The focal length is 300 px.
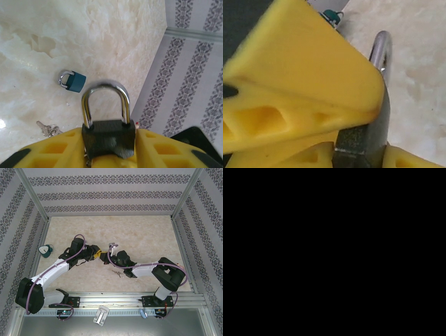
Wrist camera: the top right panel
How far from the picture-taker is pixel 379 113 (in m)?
0.080

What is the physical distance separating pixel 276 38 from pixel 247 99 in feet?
0.050

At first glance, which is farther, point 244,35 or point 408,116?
point 408,116

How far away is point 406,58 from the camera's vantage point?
36.7cm

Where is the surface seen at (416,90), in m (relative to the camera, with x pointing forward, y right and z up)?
(0.325, 0.089, -0.006)

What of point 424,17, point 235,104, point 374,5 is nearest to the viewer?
point 235,104

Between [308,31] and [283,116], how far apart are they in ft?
0.071

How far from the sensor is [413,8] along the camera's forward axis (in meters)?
0.417

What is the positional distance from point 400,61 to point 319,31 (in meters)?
0.307

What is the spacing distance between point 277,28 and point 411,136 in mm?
250

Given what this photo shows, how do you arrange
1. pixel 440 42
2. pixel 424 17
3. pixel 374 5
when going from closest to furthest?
pixel 440 42 → pixel 424 17 → pixel 374 5

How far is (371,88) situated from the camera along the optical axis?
0.078 meters

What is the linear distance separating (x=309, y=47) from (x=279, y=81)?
0.013 m

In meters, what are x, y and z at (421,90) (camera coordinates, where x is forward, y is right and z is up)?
(0.320, 0.093, -0.007)

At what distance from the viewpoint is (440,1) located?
14.89 inches

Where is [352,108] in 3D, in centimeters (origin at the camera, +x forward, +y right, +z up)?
(7.3, 0.4, -0.6)

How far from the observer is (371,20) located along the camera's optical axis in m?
0.488

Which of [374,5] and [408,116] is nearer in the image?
[408,116]

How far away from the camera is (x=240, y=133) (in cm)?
7.4

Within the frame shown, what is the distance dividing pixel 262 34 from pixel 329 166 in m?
0.038

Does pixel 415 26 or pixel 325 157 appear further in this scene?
pixel 415 26

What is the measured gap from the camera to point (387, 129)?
0.288ft

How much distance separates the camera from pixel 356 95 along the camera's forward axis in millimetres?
75
